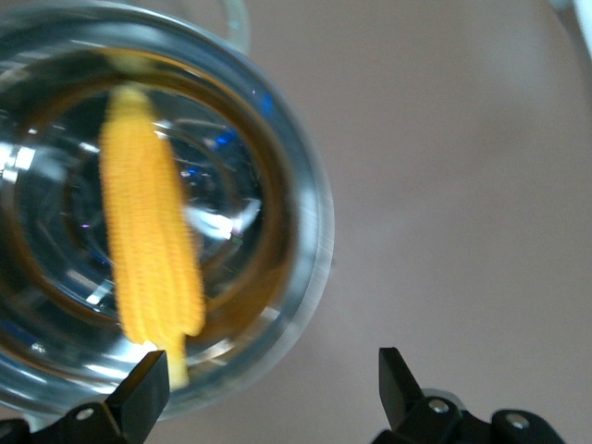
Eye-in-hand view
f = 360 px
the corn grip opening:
2.2 in.
